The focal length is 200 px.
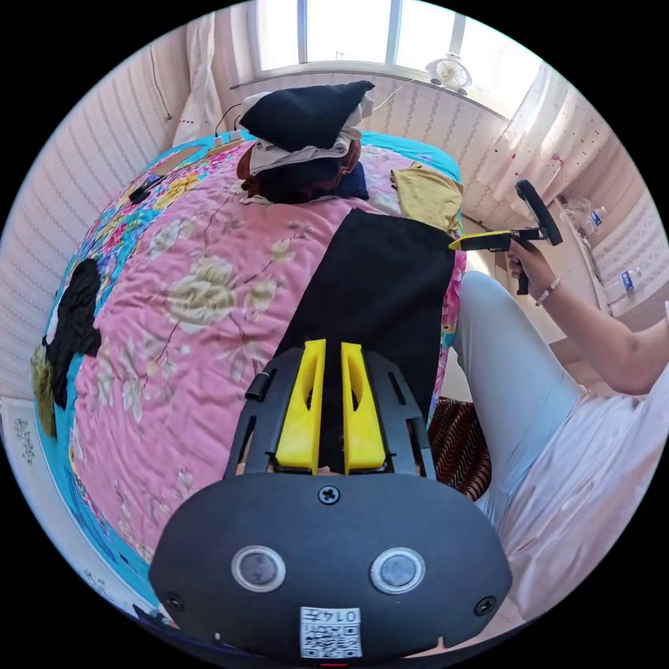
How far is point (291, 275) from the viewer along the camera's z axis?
36.3 cm

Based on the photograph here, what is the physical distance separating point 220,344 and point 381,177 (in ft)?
2.176

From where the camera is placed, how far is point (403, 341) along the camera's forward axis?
0.333m

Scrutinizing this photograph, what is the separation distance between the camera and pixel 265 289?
0.358m

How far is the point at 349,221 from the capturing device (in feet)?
1.280

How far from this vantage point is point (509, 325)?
0.318 metres

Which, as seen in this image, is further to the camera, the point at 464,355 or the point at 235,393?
the point at 464,355

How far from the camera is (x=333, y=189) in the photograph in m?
0.415

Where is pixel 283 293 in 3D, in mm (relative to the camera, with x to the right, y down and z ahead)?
(-102, -90, 355)

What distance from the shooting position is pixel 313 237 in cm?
38.9

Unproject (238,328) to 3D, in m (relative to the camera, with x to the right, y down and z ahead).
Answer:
(-0.186, -0.025, 0.340)

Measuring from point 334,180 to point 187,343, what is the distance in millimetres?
503

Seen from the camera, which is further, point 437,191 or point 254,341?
point 437,191

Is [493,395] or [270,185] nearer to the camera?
[493,395]

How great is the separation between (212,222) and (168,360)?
0.375m

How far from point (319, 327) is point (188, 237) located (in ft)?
1.524

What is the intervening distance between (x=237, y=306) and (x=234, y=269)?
0.097 m

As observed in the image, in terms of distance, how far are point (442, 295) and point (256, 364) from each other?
0.383m

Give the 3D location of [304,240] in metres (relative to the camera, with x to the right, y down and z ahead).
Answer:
(-0.073, -0.218, 0.386)

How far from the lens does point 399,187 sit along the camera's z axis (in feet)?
1.498

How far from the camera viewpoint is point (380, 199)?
1.451 feet
